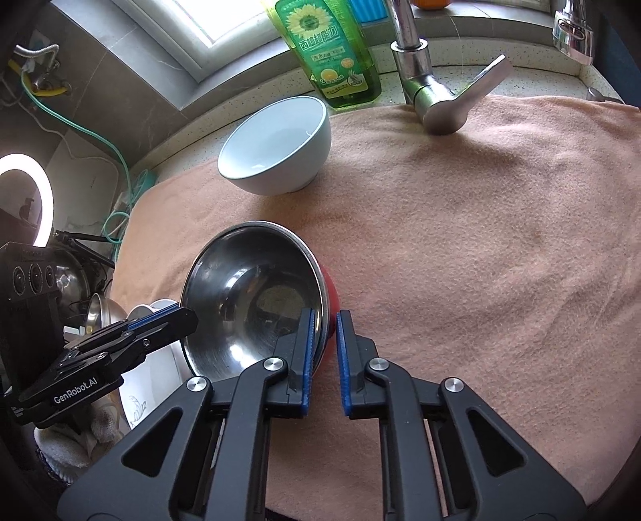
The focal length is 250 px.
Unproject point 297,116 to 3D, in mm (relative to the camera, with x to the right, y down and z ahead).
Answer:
(-23, -130, 208)

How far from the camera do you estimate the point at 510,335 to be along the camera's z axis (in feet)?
0.392

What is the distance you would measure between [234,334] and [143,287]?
255mm

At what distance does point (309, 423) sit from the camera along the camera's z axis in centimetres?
15.4

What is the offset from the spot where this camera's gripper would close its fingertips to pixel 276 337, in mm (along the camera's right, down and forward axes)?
(-32, 21, 30)

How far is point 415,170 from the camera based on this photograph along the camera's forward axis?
18.3cm

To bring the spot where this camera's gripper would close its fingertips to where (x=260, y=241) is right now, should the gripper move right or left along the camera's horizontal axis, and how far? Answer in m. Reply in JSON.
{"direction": "left", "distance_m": 0.040}

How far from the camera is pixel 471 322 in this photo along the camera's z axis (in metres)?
0.135

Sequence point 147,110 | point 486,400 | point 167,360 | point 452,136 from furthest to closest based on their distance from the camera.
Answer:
point 147,110, point 167,360, point 452,136, point 486,400

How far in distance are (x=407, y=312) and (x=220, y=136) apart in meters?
0.458

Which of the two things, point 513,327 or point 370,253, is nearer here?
point 513,327

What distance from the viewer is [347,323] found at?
10.5cm

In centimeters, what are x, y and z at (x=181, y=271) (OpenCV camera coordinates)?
(-16.9, 2.2, 26.4)

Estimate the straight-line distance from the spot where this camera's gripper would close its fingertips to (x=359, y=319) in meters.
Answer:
0.047

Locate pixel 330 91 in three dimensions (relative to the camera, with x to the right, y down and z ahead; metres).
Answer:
(0.011, -0.209, 0.271)

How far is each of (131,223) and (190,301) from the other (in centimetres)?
39.8

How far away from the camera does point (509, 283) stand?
0.424 ft

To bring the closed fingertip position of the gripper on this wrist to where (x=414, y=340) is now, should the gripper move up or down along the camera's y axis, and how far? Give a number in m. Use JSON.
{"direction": "down", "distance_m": 0.021}

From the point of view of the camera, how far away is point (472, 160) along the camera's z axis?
16.3 centimetres

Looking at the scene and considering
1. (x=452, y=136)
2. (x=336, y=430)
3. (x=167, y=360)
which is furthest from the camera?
(x=167, y=360)

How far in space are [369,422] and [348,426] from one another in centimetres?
1.5

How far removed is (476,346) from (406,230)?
97mm

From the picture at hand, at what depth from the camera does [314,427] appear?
0.151 m

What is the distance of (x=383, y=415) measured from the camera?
0.065 m

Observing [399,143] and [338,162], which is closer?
[399,143]

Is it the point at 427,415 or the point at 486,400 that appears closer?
the point at 427,415

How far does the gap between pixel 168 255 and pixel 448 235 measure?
13.03 inches
